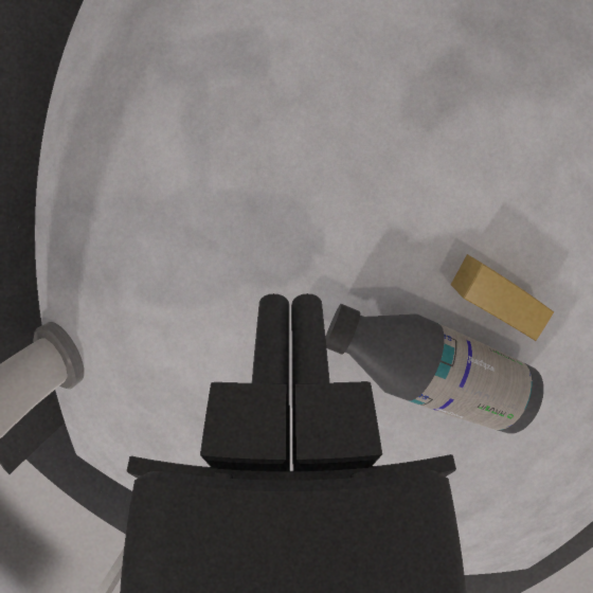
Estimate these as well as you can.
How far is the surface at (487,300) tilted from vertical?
90°
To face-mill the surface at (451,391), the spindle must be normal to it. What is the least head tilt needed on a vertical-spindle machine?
3°
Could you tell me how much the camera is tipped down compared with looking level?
68°
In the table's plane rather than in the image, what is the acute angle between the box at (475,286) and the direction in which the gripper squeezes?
22°
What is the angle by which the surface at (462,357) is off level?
49°
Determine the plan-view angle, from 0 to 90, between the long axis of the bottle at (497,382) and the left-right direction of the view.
20°
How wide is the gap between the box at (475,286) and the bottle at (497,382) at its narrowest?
19 mm
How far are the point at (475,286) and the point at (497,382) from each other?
64 mm
